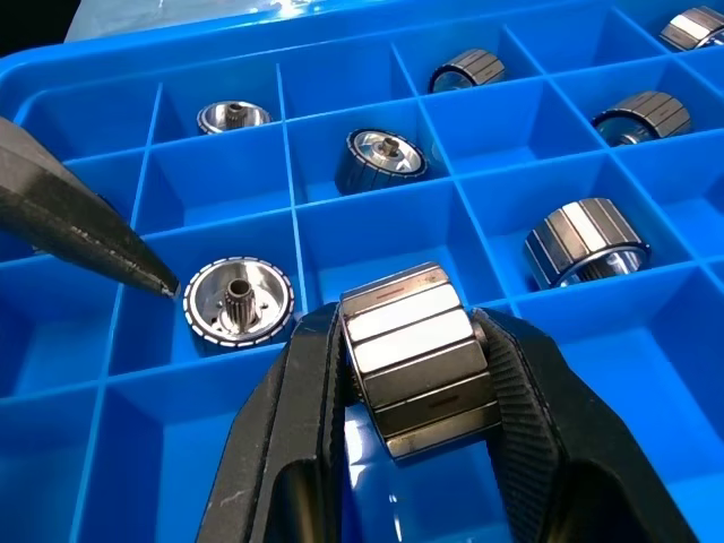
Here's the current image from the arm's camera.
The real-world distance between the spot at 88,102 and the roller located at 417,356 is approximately 17.6 cm.
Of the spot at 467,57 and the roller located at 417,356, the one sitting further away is the spot at 467,57.
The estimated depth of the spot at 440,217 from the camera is 15.6 cm.
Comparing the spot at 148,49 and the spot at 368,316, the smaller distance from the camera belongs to the spot at 368,316.
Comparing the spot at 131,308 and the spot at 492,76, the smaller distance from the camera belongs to the spot at 131,308.
